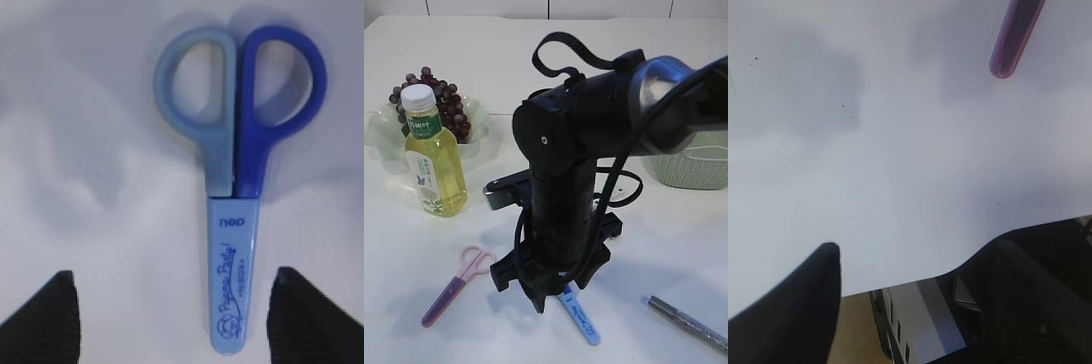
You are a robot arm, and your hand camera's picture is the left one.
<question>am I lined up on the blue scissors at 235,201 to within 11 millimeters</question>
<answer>nope</answer>
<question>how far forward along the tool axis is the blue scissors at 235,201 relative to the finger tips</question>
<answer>Close to 3.6 centimeters.</answer>
